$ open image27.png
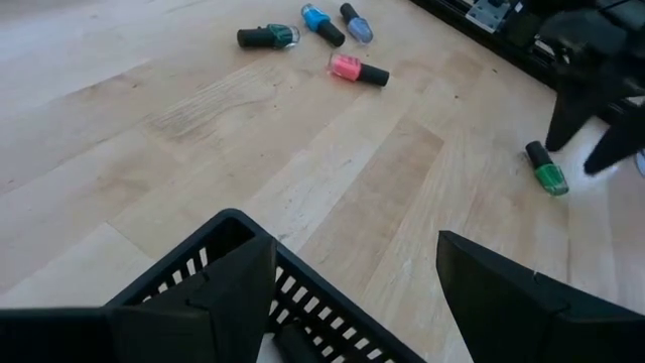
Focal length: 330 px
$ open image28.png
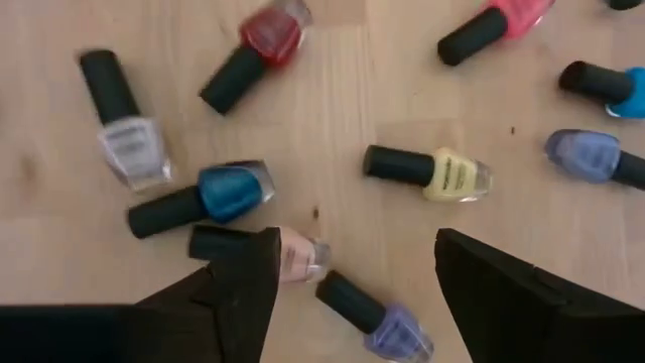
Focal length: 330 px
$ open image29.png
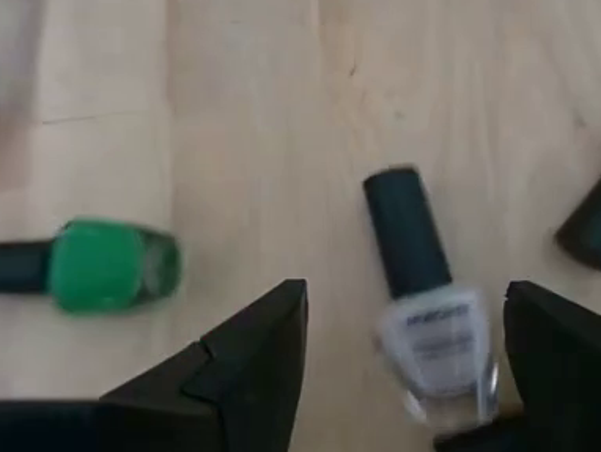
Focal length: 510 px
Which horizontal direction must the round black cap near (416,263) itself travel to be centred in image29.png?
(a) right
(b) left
b
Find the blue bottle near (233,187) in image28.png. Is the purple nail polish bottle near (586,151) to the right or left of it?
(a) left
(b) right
b
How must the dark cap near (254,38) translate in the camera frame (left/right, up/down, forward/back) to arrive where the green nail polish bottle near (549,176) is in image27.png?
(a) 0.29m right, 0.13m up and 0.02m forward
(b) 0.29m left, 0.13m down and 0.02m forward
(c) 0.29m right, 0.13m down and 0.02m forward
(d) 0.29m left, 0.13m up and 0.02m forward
c
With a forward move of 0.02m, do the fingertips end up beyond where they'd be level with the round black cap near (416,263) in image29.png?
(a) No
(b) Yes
b
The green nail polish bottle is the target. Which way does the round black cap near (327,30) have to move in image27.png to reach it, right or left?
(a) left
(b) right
b
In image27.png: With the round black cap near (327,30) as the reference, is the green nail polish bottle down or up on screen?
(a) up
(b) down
b
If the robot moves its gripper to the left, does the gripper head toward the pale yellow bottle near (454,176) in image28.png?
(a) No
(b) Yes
a
